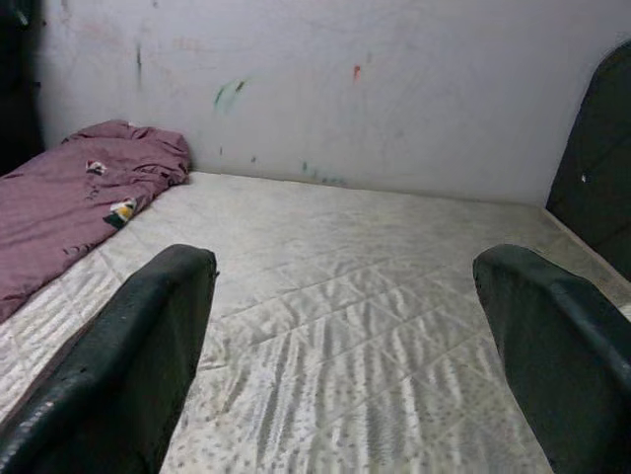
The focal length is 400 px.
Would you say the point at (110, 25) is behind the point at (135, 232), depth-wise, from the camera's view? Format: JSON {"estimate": true}
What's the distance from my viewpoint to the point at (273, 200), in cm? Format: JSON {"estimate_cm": 122}
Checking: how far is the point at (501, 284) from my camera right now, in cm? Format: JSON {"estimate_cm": 9}
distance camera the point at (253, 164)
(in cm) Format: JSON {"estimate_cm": 141}
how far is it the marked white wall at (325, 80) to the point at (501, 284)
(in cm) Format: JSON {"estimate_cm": 128}
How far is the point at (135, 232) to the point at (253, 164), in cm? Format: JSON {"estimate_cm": 54}
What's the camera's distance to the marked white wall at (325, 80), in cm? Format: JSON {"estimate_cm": 127}
